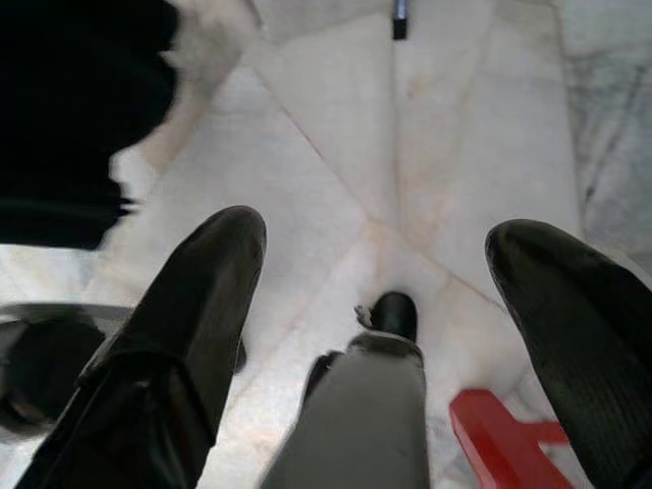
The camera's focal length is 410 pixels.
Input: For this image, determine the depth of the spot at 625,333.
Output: 6.1 centimetres from the camera.
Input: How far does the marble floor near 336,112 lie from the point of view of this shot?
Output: I'd say 63.1 centimetres.
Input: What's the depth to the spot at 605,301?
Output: Roughly 6.6 centimetres from the viewpoint.
